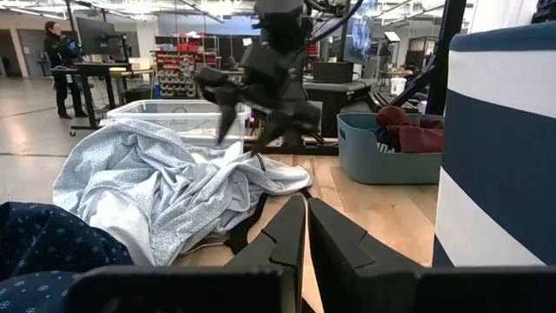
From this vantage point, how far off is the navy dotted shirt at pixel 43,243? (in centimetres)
22.0

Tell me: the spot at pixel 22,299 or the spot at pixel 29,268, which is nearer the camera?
spot at pixel 22,299

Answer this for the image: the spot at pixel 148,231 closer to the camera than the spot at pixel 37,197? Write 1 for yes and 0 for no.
1

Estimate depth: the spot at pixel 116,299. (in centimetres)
3.7

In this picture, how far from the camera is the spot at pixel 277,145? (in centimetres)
94.8

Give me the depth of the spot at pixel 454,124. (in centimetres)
20.9

